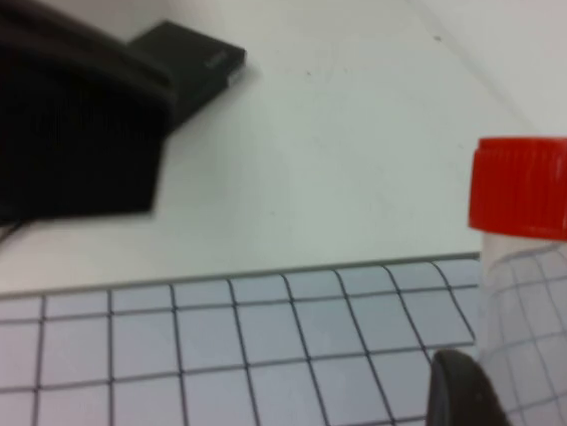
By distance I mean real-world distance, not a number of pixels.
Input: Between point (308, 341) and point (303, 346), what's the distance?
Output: about 0.5 centimetres
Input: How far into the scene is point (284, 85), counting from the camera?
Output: about 62.3 centimetres
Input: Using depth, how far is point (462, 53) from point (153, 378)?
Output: about 53.8 centimetres
